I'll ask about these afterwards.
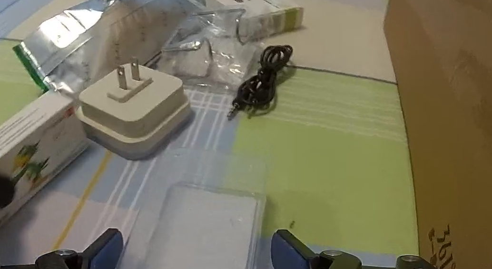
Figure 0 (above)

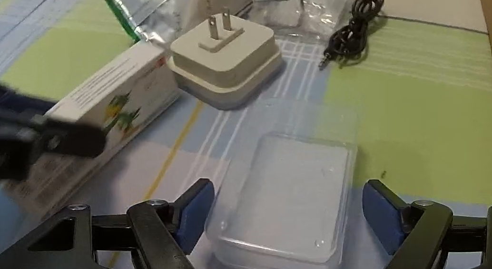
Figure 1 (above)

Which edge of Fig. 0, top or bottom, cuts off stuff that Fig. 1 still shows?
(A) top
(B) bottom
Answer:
B
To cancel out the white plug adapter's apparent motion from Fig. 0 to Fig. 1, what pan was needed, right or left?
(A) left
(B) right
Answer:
B
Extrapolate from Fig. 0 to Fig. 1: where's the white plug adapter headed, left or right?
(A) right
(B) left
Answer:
A
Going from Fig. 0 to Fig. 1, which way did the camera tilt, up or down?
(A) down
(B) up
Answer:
A
